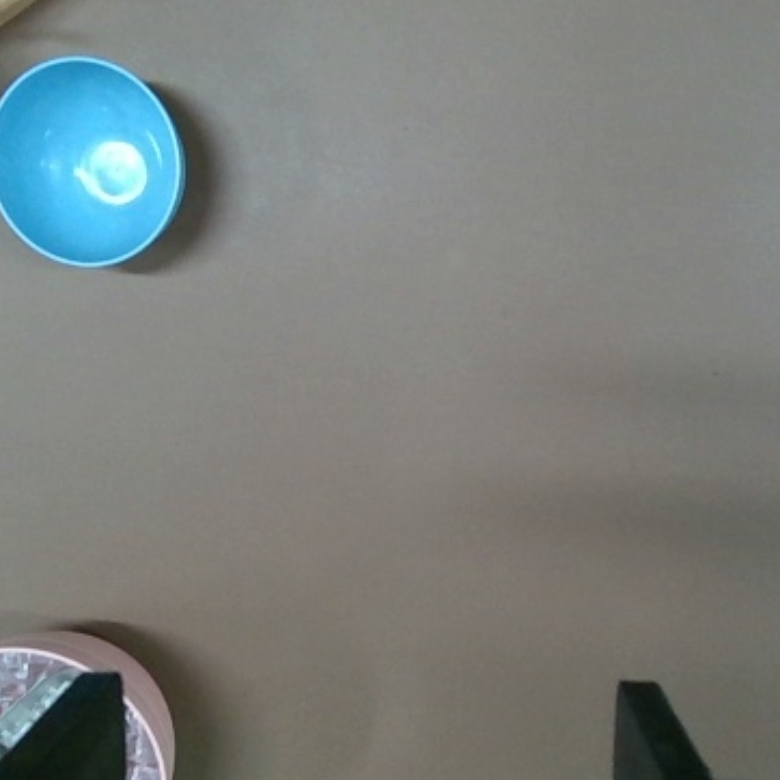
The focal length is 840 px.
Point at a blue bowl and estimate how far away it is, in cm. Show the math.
Position in the image: (85, 151)
Endpoints: (15, 230), (152, 93)
Size in pixels = sqrt((152 - 15)**2 + (230 - 93)**2) = 194 px
True size ~ 13.3 cm
Distance = focal length * true size / size in pixels = 840 * 13.3 / 194 = 57.6 cm
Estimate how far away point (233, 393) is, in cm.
62.9
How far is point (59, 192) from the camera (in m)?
0.587
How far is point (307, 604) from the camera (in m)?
0.657
